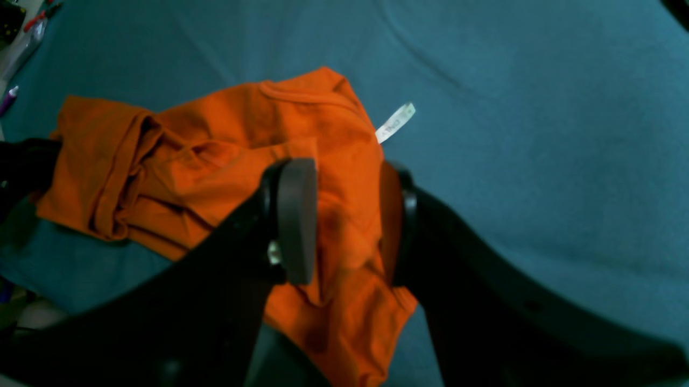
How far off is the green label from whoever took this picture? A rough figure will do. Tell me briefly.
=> I can't tell, because I don't see any green label.
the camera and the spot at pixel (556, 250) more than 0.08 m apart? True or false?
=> true
